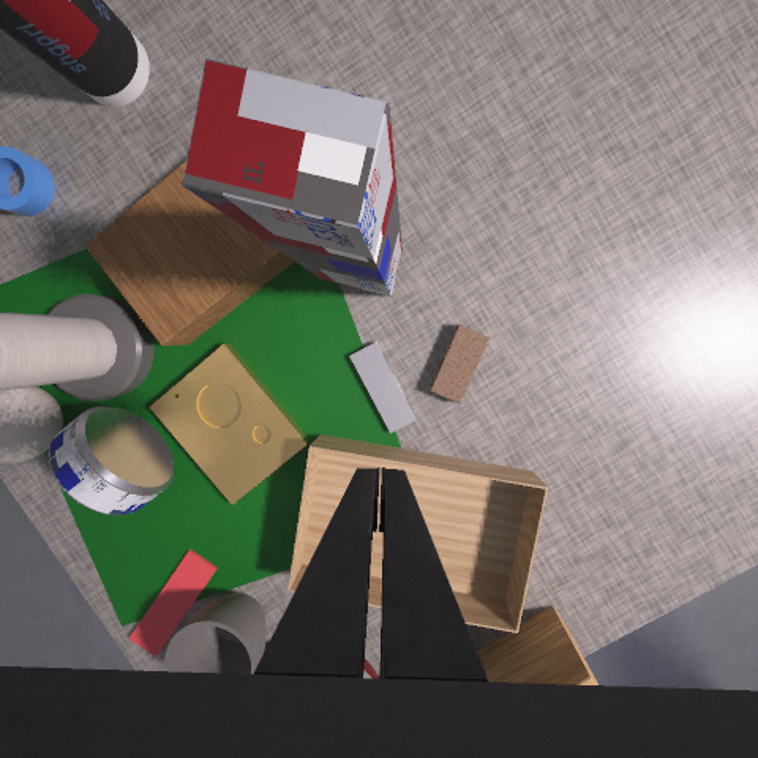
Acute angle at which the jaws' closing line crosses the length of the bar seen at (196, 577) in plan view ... 57 deg
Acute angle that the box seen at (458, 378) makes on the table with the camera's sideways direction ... 67 deg
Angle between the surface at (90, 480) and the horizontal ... 12 deg
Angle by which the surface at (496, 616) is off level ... 90 deg
